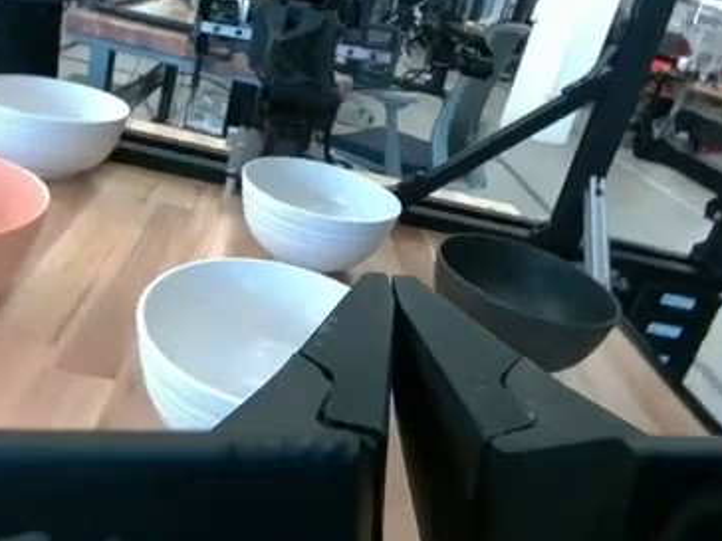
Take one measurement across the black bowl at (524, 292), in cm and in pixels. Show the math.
Actual size ≈ 15.2 cm
Edges: (446, 240), (598, 344)
Size in pixels = √((598 - 446)² + (344 - 240)²) = 184 px
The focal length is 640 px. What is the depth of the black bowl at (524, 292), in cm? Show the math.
Depth = focal length · actual size / size in pixels = 640 · 15.2 / 184 = 52.9 cm
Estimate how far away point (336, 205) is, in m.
0.67
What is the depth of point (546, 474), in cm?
5.0
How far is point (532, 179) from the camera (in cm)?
318.3
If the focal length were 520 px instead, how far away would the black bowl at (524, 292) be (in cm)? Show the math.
Depth = focal length · actual size / size in pixels = 520 · 15.2 / 184 = 43.0 cm
